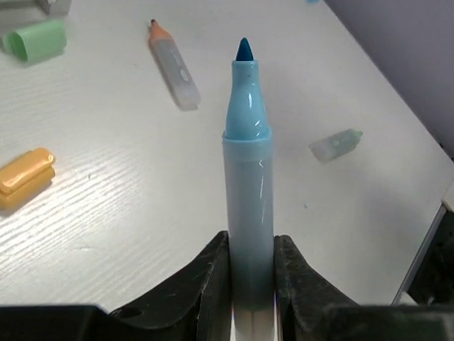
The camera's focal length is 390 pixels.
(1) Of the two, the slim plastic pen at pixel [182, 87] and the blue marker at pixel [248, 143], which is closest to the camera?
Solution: blue marker
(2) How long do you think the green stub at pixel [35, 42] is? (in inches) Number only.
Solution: 1.8
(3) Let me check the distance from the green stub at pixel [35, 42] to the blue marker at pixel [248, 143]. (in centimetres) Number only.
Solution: 27.7
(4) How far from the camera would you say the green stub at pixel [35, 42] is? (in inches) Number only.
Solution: 11.5
